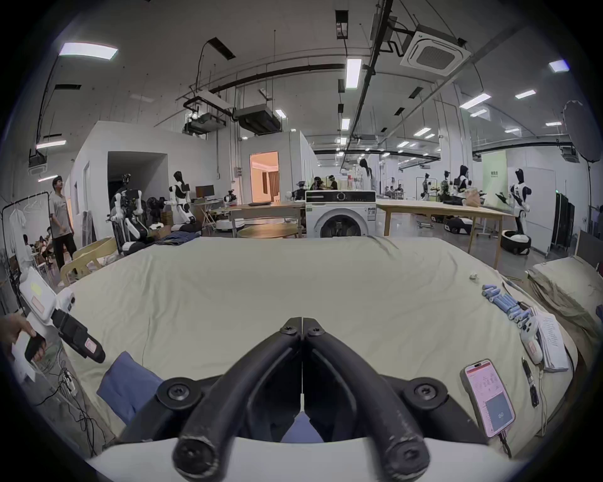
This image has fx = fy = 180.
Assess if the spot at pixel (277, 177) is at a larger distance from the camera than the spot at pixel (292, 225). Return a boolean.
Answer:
True
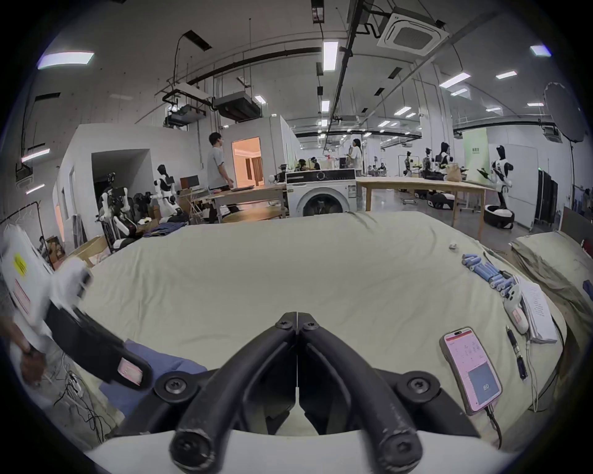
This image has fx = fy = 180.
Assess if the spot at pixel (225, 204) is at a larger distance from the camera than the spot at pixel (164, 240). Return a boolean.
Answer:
True
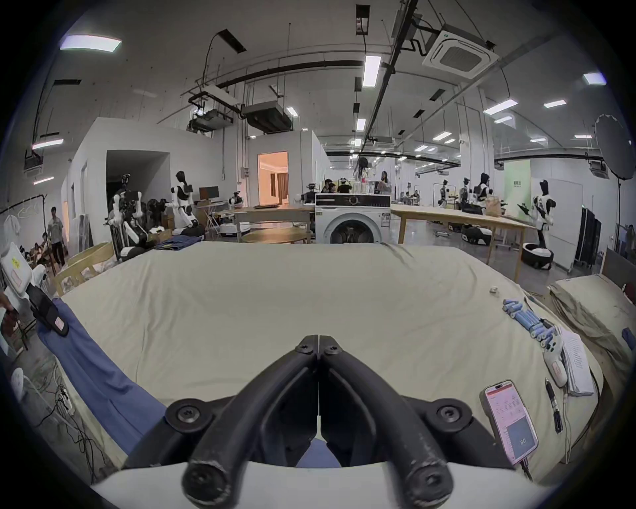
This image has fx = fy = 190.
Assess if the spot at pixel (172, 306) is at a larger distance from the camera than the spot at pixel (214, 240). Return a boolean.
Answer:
False
